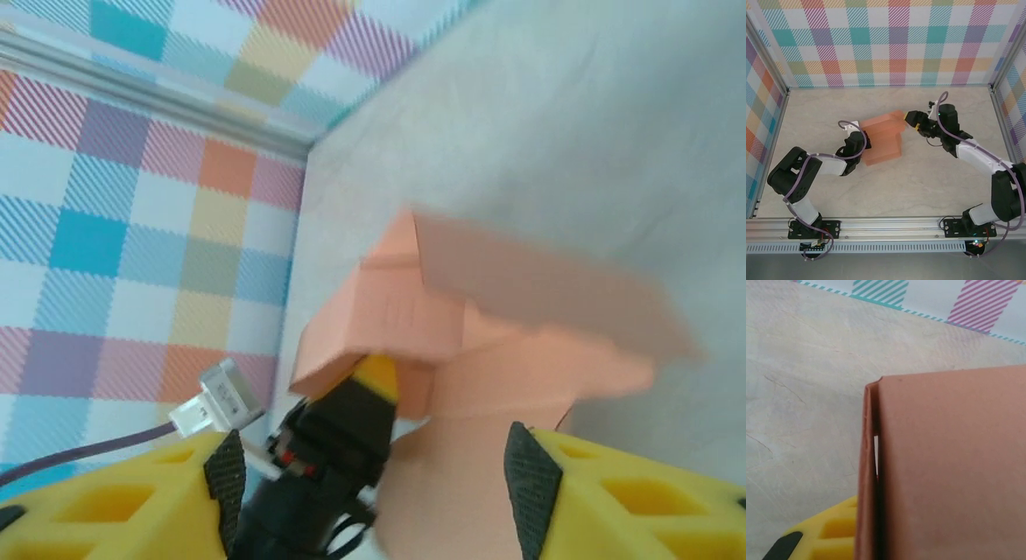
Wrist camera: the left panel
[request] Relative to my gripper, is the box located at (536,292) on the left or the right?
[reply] right
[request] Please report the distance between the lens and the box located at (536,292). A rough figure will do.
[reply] approximately 15 centimetres
